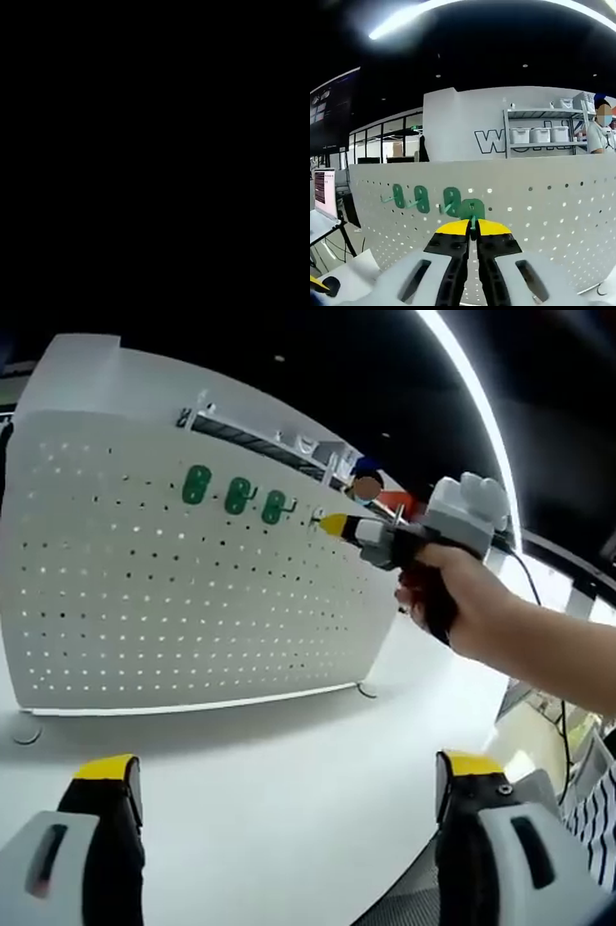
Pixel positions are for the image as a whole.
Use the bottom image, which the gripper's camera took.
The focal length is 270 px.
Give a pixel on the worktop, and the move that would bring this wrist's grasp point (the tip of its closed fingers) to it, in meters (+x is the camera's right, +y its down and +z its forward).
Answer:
(259, 759), offset (-0.053, 0.142, 0.217)

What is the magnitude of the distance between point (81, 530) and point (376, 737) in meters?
0.559

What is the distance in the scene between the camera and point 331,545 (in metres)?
0.405

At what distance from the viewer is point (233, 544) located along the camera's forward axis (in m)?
0.308

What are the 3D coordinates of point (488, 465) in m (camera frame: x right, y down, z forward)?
(2.354, -1.976, 2.495)

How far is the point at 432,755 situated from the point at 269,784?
35.8 centimetres

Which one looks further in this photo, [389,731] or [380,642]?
[380,642]

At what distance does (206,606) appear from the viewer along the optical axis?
1.061ft

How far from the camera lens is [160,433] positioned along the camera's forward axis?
196 mm

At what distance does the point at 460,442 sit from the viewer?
2.359m

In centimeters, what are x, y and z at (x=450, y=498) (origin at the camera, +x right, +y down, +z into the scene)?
(12.6, -10.5, 19.7)

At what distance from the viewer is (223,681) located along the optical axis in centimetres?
39.4

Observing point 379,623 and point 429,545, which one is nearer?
point 429,545

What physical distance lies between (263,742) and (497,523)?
402 millimetres

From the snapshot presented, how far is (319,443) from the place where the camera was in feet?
8.539

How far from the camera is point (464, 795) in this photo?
0.220 ft

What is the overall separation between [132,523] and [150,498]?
32 millimetres

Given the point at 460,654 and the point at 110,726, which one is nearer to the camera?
the point at 460,654
